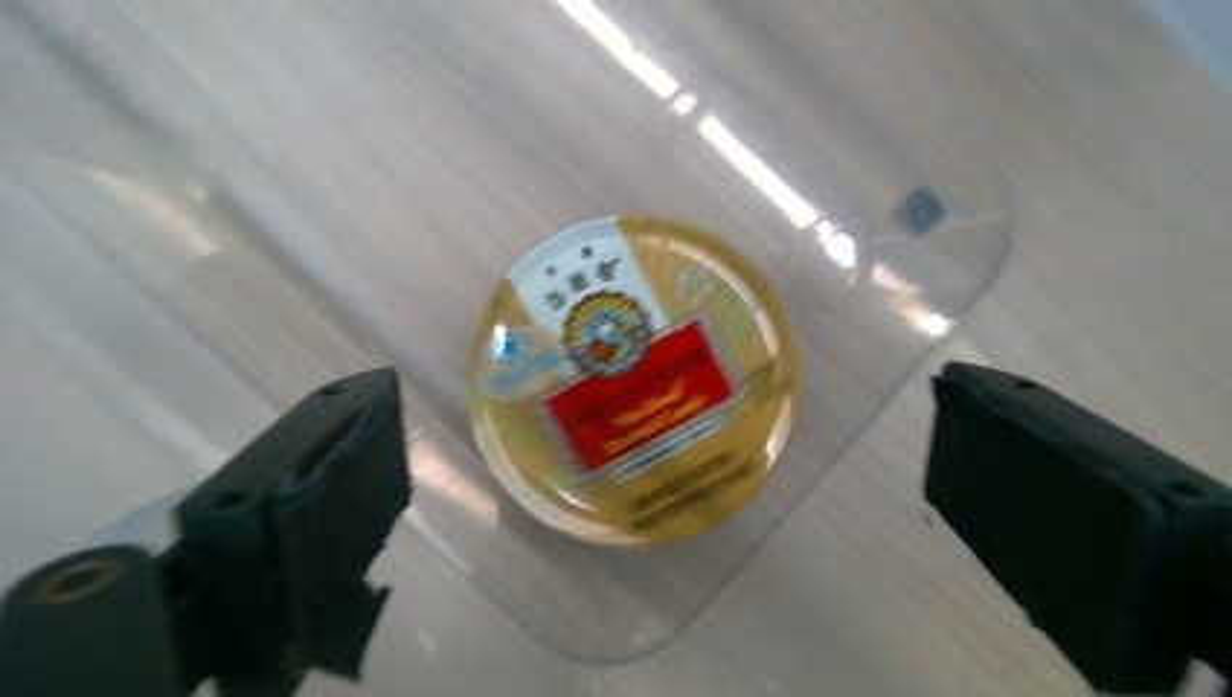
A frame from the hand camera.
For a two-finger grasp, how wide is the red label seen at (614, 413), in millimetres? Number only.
15
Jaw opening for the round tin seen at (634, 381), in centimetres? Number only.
6.9
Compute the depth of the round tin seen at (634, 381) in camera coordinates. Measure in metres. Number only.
0.133
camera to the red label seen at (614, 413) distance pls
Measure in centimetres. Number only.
13.3
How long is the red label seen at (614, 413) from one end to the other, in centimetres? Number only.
3.6
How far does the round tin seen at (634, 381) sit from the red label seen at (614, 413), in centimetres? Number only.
0.8
